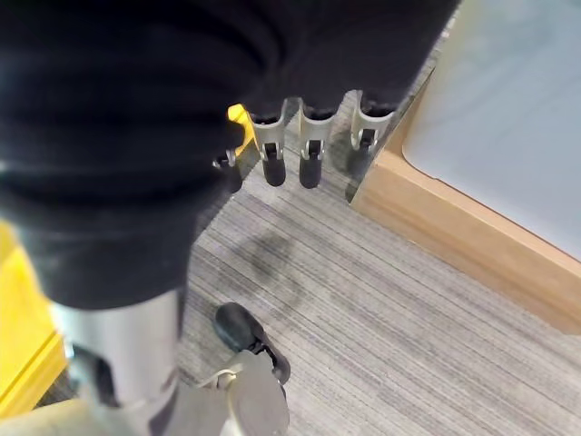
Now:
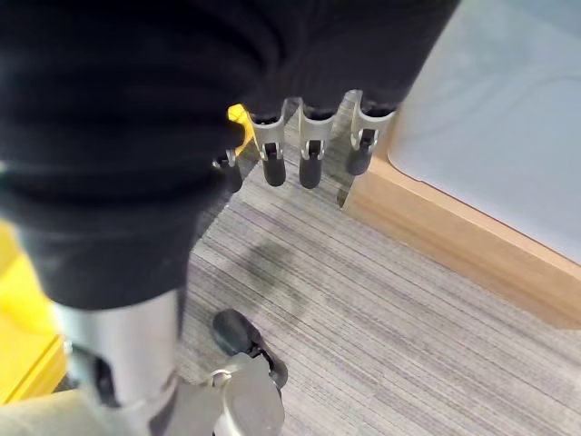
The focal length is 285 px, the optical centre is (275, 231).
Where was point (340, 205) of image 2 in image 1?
[349, 201]
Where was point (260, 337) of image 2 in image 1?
[263, 332]
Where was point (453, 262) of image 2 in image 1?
[463, 262]
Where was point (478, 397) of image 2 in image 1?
[483, 400]
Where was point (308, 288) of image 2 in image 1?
[313, 284]
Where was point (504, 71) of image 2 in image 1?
[535, 65]
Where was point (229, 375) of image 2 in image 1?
[234, 375]
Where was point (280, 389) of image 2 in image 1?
[284, 386]
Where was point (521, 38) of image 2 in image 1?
[557, 31]
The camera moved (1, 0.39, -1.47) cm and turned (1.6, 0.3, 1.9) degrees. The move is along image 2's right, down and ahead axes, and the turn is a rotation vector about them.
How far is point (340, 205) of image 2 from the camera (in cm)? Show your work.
Same point in image 1: (349, 201)
Lens distortion: small
Corrected for the turn = (349, 201) rotated by (-1.6, -0.3, -1.9) degrees = (346, 207)
Parallax in x = 346 - 340 = 6 px, too small to triangulate
Depth ≈ 64.9 cm
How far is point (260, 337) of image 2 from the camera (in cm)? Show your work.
Same point in image 1: (263, 332)
Lens distortion: small
Corrected for the turn = (263, 332) rotated by (-1.6, -0.3, -1.9) degrees = (265, 341)
Parallax in x = 265 - 260 = 5 px, too small to triangulate
Depth ≈ 56.2 cm
